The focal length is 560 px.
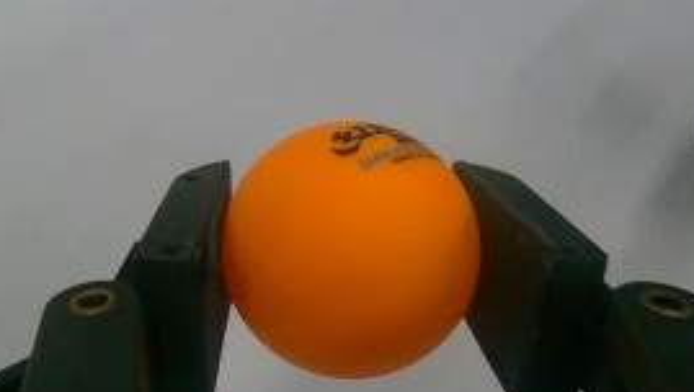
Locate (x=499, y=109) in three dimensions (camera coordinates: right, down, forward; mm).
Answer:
(73, -42, 281)

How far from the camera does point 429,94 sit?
273 mm

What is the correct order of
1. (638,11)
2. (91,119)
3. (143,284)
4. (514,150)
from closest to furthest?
(143,284) < (91,119) < (514,150) < (638,11)

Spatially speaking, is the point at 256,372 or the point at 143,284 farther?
the point at 256,372

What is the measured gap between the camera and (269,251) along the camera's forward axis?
81 mm

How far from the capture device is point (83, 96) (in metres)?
0.22

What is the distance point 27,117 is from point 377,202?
18.3 cm

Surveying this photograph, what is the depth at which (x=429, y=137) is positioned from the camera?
26.1cm

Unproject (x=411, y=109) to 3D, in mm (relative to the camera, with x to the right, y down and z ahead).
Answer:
(29, -40, 265)

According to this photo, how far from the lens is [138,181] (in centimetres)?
20.7

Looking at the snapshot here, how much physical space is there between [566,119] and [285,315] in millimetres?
247

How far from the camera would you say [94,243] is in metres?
0.19

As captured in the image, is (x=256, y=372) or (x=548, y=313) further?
(x=256, y=372)

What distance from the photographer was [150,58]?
0.23 metres

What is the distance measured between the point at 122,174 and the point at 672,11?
1.098 feet

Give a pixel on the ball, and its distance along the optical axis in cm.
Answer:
[352,246], 7.9 cm

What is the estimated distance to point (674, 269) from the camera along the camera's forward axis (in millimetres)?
266

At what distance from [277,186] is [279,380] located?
0.12 metres
